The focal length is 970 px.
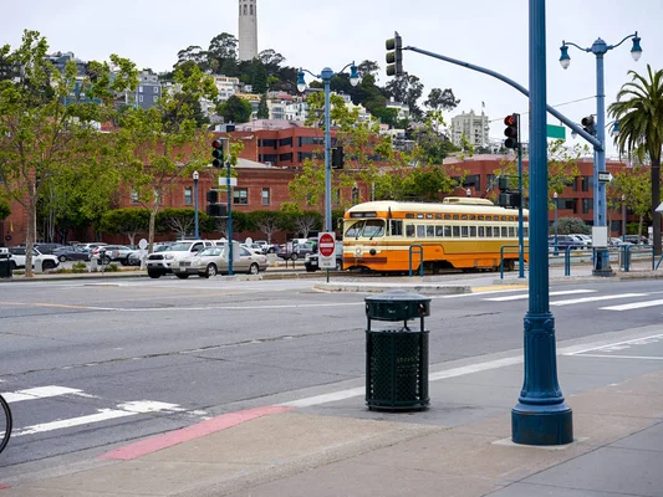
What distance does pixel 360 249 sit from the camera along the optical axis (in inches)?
1583

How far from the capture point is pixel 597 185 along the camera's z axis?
37.2 m

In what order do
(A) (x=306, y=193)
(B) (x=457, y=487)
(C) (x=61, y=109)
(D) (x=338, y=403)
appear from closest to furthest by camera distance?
1. (B) (x=457, y=487)
2. (D) (x=338, y=403)
3. (C) (x=61, y=109)
4. (A) (x=306, y=193)

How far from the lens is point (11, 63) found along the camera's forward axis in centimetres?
4861

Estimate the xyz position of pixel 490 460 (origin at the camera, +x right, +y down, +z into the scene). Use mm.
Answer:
(1248, 1663, 7646)

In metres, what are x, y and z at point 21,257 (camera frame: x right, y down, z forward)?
(-19.16, 0.58, 60.12)

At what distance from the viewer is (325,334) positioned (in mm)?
18296

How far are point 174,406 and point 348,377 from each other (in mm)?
3113

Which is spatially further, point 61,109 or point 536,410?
point 61,109

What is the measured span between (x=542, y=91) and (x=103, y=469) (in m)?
4.89

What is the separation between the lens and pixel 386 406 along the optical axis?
1034 cm

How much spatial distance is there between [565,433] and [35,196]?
141ft

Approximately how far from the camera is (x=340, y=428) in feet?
31.4

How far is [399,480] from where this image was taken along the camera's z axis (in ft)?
23.2

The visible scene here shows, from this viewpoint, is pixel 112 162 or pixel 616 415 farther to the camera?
pixel 112 162

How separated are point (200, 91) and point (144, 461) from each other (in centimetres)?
5137

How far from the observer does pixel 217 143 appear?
37.0m

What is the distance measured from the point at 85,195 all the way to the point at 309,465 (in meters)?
73.4

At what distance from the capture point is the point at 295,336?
712 inches

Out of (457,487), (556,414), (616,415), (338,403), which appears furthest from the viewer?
(338,403)

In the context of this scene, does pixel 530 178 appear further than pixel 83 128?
No

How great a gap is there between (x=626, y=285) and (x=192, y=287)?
14765mm

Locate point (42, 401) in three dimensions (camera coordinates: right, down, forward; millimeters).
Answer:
(-3432, 1827, 11562)
